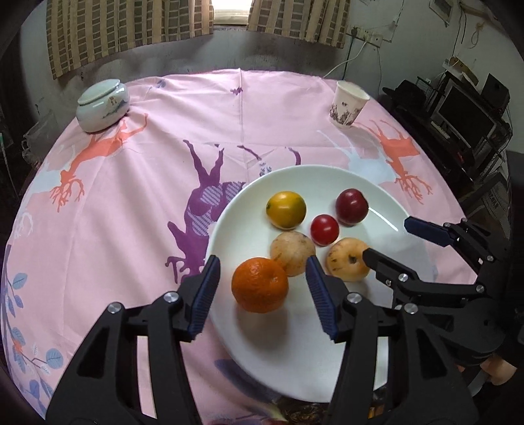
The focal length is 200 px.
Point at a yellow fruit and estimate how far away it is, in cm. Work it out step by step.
Location: (286, 207)
Opposite edges: (272, 196), (300, 223)
Span in the image = sqrt((300 - 272)**2 + (223 - 196)**2) = 39 px
Actual span ~ 3.9 cm
Depth = focal length * actual span / span in the image = 200 * 3.9 / 39 = 20.0 cm
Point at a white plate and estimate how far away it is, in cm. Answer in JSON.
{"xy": [282, 347], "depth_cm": 14.5}
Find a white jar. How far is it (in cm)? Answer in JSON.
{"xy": [104, 102], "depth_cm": 26.5}
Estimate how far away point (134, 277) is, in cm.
16.5
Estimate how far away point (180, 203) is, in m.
0.23
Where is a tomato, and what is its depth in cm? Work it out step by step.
Location: (324, 226)
Opposite edges: (324, 214), (324, 246)
Span in the image = 246 - 214 = 32 px
Actual span ~ 3.2 cm
Depth = focal length * actual span / span in the image = 200 * 3.2 / 32 = 20.0 cm
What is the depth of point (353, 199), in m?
0.21
